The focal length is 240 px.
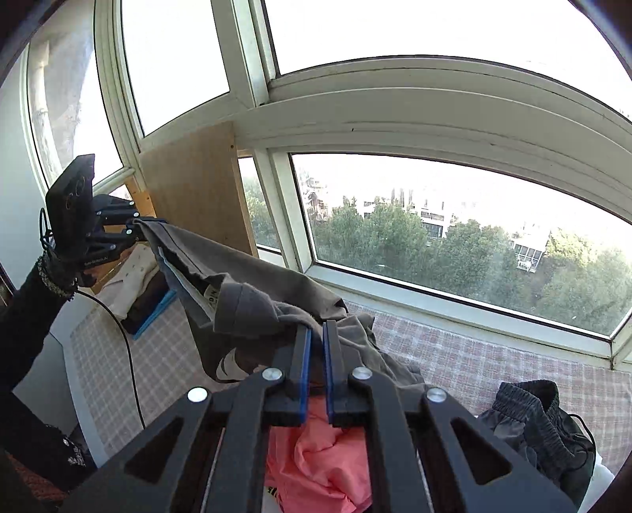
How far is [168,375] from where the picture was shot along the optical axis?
0.477m

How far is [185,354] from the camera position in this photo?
52.3cm

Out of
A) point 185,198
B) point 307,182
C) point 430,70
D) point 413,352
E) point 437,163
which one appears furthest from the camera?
point 185,198

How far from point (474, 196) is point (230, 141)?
469mm

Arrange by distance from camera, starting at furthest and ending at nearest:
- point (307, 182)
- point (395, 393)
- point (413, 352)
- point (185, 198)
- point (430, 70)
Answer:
1. point (185, 198)
2. point (307, 182)
3. point (413, 352)
4. point (430, 70)
5. point (395, 393)

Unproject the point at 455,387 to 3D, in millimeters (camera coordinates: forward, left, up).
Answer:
(351, -253, -224)

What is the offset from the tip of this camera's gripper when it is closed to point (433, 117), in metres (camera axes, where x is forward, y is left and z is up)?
(0.113, -0.147, 0.223)

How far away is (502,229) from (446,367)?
274 mm

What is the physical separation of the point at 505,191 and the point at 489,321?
11.05 inches

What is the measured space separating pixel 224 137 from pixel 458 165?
0.443 metres

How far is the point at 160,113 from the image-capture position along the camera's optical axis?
1.924 ft

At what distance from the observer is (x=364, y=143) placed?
1.061ft

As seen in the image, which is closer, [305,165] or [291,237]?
[305,165]

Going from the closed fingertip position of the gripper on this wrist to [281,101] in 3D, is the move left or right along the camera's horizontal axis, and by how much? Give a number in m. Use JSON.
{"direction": "left", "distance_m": 0.061}

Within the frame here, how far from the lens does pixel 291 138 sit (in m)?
0.385

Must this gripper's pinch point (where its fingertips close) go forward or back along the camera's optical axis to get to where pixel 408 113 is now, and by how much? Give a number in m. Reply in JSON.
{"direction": "forward", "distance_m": 0.129}

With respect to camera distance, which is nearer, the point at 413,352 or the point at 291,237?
the point at 413,352

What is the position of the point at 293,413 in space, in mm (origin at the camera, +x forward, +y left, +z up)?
(65, 7, -46)

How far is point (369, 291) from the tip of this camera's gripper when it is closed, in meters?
0.446

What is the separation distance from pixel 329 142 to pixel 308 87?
113 millimetres

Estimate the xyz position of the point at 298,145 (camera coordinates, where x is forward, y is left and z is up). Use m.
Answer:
(0.388, 0.031, 0.208)

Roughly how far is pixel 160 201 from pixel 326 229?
26.51 inches

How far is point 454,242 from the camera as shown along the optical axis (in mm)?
411

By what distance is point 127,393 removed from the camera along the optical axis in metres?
0.433

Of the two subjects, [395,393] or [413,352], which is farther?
[413,352]

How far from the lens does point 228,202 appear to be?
0.533m

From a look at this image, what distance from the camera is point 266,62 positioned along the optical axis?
333 millimetres
